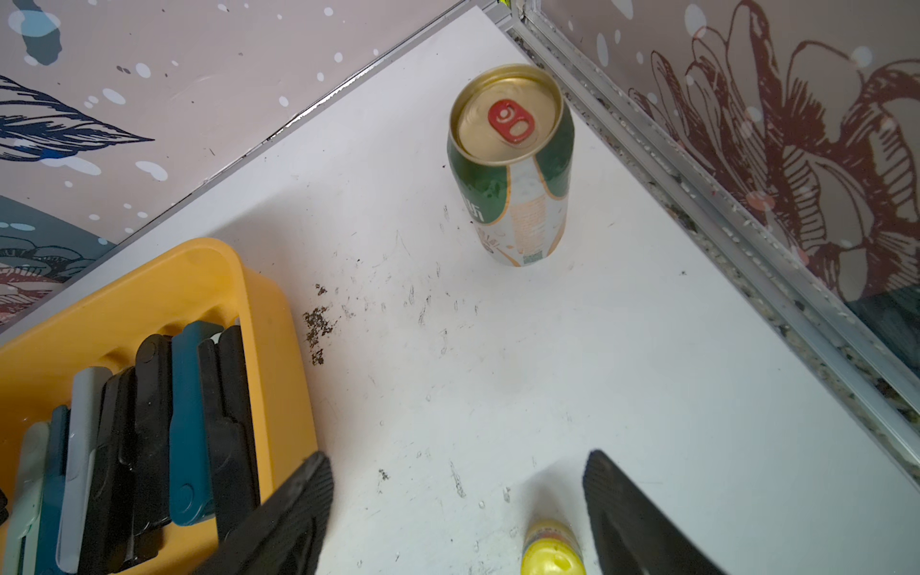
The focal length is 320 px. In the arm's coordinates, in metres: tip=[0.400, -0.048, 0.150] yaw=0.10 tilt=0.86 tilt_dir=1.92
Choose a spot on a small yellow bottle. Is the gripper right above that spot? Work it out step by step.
Small yellow bottle: at (549, 552)
Where the gripper would land: (514, 438)
Error right in the image ~ 0.019 m
Error up in the image ~ -0.048 m
Image right, in the arm's axes = (cos(yaw), sin(yaw)) = (cos(0.10), sin(0.10)) = (0.995, 0.100)
Image up, in the arm's axes = (-sin(yaw), cos(yaw)) = (-0.100, 0.995)
Move = error right * image right + error up * image up = 0.019 * (0.995, 0.100) + (-0.048) * (-0.100, 0.995) = (0.024, -0.046) m
Goal = tip + move = (0.400, -0.048) + (0.024, -0.046) = (0.424, -0.094) m
Distance to move = sqrt(0.024**2 + (-0.046)**2) = 0.052 m
Lined up (within 0.02 m)? 0.052 >= 0.02, so no
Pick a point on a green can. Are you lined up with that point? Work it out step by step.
Green can: at (513, 164)
Where the gripper would land: (514, 438)
Error right in the image ~ 0.019 m
Error up in the image ~ 0.112 m
Image right, in the arm's axes = (cos(yaw), sin(yaw)) = (cos(0.10), sin(0.10)) = (0.995, 0.100)
Image up, in the arm's axes = (-sin(yaw), cos(yaw)) = (-0.100, 0.995)
Move = error right * image right + error up * image up = 0.019 * (0.995, 0.100) + 0.112 * (-0.100, 0.995) = (0.008, 0.113) m
Goal = tip + move = (0.400, -0.048) + (0.008, 0.113) = (0.408, 0.065) m
Distance to move = sqrt(0.008**2 + 0.113**2) = 0.113 m
Lined up (within 0.02 m)? 0.113 >= 0.02, so no
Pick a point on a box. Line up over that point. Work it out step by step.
Box: at (149, 283)
Where the gripper would land: (514, 438)
Error right in the image ~ -0.270 m
Error up in the image ~ 0.099 m
Image right, in the arm's axes = (cos(yaw), sin(yaw)) = (cos(0.10), sin(0.10)) = (0.995, 0.100)
Image up, in the arm's axes = (-sin(yaw), cos(yaw)) = (-0.100, 0.995)
Move = error right * image right + error up * image up = -0.270 * (0.995, 0.100) + 0.099 * (-0.100, 0.995) = (-0.279, 0.072) m
Goal = tip + move = (0.400, -0.048) + (-0.279, 0.072) = (0.121, 0.024) m
Distance to move = sqrt((-0.279)**2 + 0.072**2) = 0.288 m
Lined up to begin with (within 0.02 m)? 0.288 >= 0.02, so no
